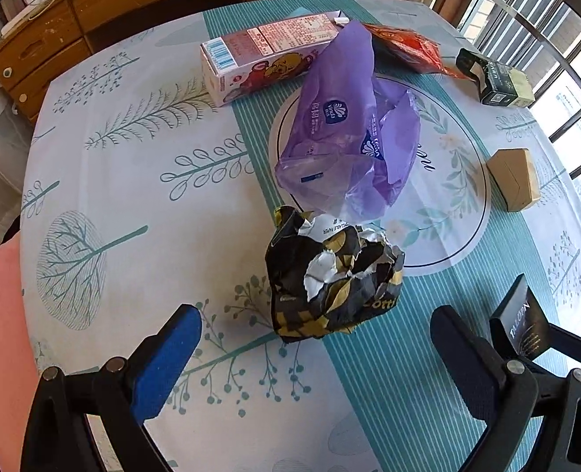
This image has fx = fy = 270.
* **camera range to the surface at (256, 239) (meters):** 0.178
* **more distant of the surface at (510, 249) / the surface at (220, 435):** surface at (510, 249)
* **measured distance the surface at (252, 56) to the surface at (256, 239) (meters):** 0.133
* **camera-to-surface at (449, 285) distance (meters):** 0.174
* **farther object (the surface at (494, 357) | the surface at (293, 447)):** surface at (293, 447)
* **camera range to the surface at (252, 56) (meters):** 0.167
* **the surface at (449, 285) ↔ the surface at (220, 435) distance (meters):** 0.192
